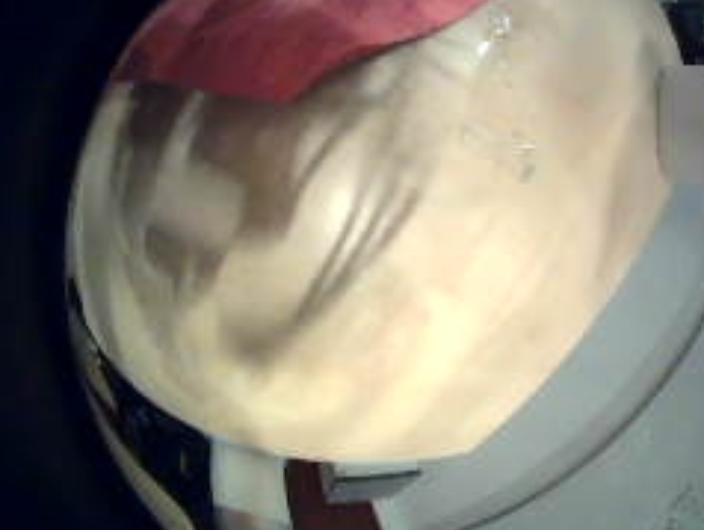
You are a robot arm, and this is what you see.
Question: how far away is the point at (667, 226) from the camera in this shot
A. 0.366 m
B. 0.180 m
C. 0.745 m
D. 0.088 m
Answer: B. 0.180 m

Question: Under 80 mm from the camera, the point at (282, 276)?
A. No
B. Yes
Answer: A. No

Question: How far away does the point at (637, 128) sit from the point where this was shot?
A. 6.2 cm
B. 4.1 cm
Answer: A. 6.2 cm

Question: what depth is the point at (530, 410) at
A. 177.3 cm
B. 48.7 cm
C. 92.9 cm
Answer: B. 48.7 cm

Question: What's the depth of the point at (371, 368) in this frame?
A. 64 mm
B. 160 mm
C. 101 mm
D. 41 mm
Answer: B. 160 mm

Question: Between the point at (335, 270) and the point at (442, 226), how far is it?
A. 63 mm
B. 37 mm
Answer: A. 63 mm

